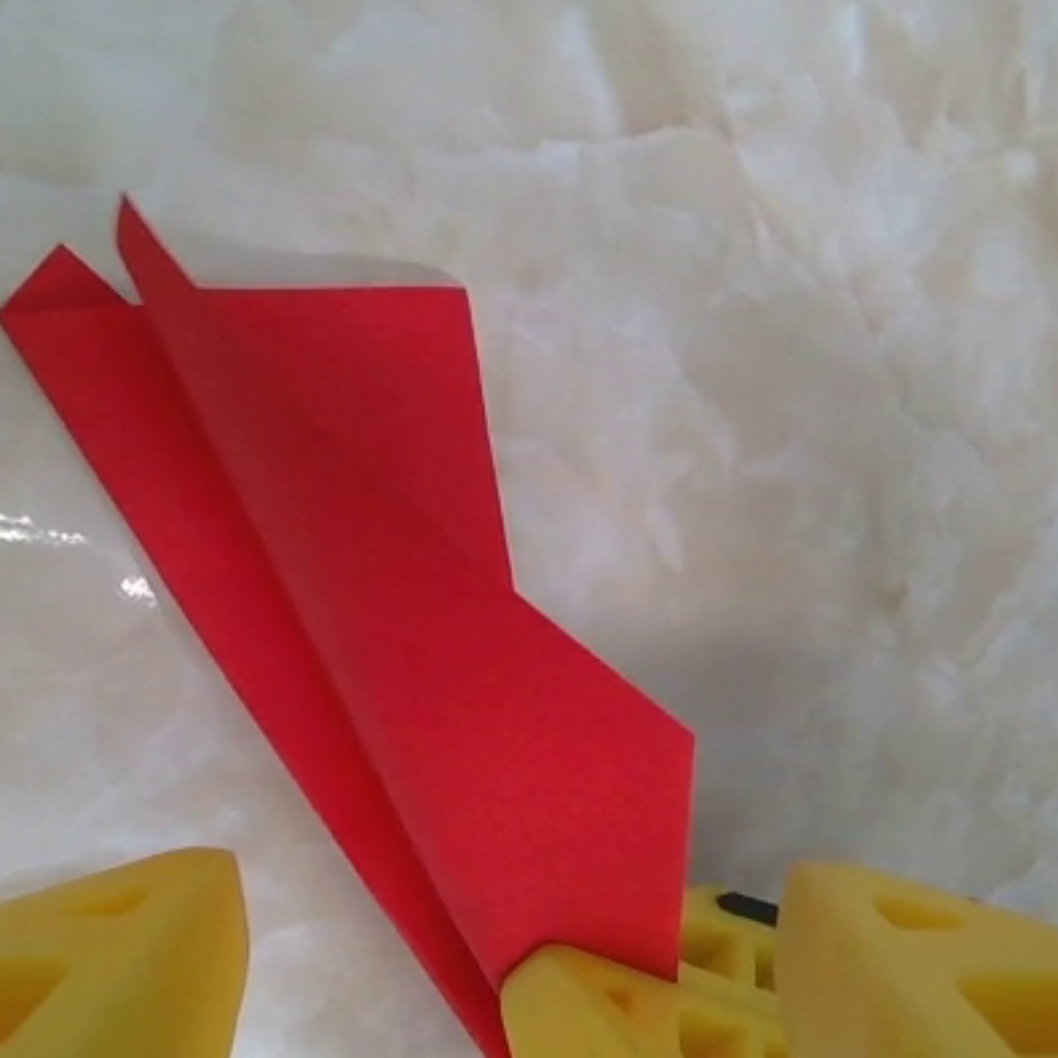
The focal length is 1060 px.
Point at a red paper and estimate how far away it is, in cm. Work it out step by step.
Location: (290, 443)
Opposite edges: (220, 289), (649, 971)
Size in the image = sqrt((649 - 220)**2 + (971 - 289)**2) = 806 px
Physical size ~ 12.2 cm
Depth = focal length * physical size / size in the image = 1060 * 12.2 / 806 = 16.0 cm
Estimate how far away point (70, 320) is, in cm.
15.1
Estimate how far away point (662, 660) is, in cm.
22.9
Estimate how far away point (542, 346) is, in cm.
20.1
